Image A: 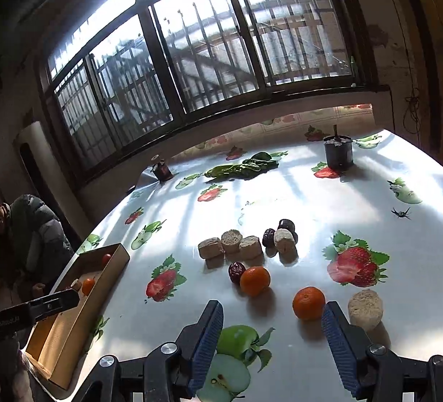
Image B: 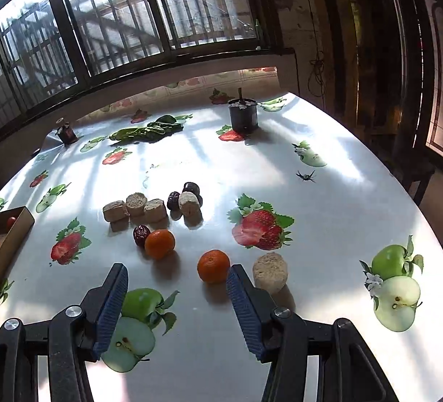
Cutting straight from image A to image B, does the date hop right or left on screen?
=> left
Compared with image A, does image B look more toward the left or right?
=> right
